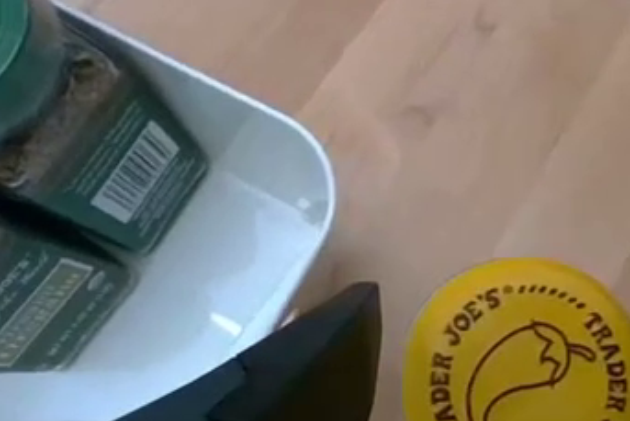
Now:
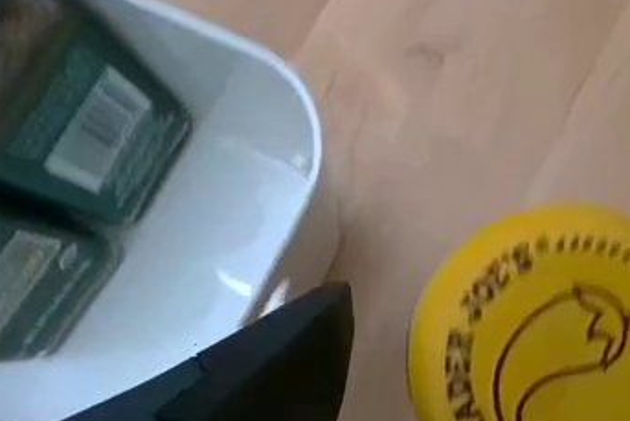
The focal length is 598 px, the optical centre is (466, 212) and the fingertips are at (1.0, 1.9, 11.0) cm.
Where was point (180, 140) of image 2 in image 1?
[196, 181]
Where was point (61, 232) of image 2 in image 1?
[94, 258]
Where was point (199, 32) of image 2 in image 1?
[229, 94]
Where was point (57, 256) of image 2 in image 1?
[88, 279]
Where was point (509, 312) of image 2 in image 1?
[481, 339]
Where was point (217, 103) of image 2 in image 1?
[229, 150]
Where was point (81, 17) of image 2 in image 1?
[137, 81]
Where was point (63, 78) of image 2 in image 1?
[116, 130]
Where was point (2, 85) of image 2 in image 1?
[71, 136]
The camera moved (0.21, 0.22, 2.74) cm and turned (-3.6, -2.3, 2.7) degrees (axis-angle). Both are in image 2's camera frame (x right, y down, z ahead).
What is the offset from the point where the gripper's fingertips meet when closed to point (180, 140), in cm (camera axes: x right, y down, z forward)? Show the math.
Same point in image 1: (196, 181)
Lens distortion: small
Corrected for the turn = (196, 181) rotated by (3.6, 2.3, -2.7) degrees = (221, 156)
Disparity in x = 221 - 180 = 41 px
Pixels from centre = 221 - 466 = -245 px
Depth = (focal length * move right - pixels from centre * move ahead) / disparity = (598 * 0.21 - (-245) * 2.74) / 41 = (125.58 - (-671.3)) / 41 = 796.88 / 41 = 19.4 cm
Right of the camera = (x - centre x) * depth / focal length = (180 - 466) * 19.4 / 598 = -9.3 cm
Down from the camera = (y - centre y) * depth / focal length = (140 - 212) * 19.4 / 598 = -2.3 cm
Offset = (right, down, depth) - fingertips = (-9.3, -2.3, 19.4) - (1.0, 1.9, 11.0) = (-10.3, -4.2, 8.4) cm
Between the fingers? no
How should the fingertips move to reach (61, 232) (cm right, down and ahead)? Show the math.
Same point in image 1: (94, 258)
Lens distortion: small
Corrected for the turn = (94, 258) rotated by (3.6, 2.3, -2.7) degrees = (129, 236)
Disparity in x = 129 - 61 = 68 px
Pixels from centre = 129 - 466 = -337 px
Depth = (focal length * move right - pixels from centre * move ahead) / disparity = (598 * 0.21 - (-337) * 2.74) / 68 = (125.58 - (-923.38)) / 68 = 1048.96 / 68 = 15.4 cm
Right of the camera: about -10.6 cm
Down from the camera: about 0.5 cm
Offset = (right, down, depth) - fingertips = (-10.6, 0.5, 15.4) - (1.0, 1.9, 11.0) = (-11.6, -1.4, 4.4) cm
Between the fingers? no
